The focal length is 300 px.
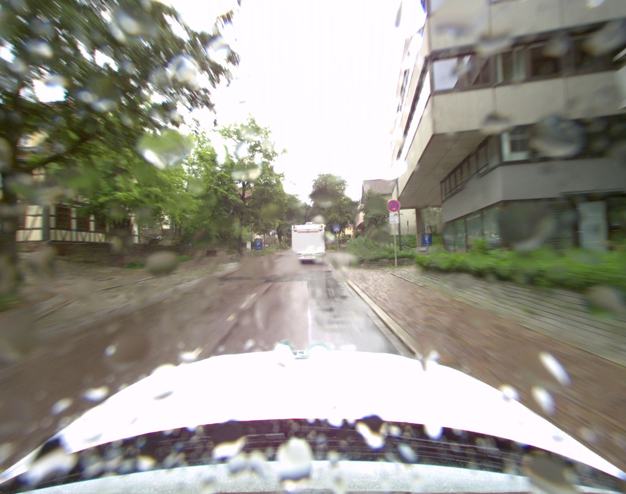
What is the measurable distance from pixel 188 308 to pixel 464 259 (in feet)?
23.1

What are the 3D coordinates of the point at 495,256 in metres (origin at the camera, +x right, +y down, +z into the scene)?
(4.71, 0.25, 7.95)

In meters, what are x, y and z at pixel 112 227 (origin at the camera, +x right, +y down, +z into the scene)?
(-14.95, -1.42, 21.37)

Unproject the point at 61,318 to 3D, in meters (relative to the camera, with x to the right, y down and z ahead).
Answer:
(-5.37, 1.51, 6.15)

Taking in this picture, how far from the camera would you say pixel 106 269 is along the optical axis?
1602cm

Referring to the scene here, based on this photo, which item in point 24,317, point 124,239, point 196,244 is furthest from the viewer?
point 196,244

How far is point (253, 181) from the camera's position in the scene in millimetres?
24165

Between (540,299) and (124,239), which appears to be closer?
(540,299)

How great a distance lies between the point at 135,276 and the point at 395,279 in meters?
11.4

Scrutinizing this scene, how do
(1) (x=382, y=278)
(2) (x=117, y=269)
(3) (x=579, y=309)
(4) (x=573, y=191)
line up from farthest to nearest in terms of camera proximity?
(2) (x=117, y=269) > (4) (x=573, y=191) > (1) (x=382, y=278) > (3) (x=579, y=309)

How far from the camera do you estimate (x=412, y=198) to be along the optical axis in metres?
29.1

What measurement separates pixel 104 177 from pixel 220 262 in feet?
33.0

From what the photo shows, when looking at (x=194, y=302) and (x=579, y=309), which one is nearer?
(x=579, y=309)

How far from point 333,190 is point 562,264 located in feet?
128

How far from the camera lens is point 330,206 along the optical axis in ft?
145

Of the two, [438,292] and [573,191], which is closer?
[438,292]

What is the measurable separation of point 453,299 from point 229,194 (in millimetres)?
18289

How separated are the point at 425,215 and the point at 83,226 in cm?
3647

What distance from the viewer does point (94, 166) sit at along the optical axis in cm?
964

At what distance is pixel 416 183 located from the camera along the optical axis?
892 inches

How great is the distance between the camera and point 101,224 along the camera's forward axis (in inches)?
817

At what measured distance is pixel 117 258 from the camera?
1679 centimetres

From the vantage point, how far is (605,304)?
432cm
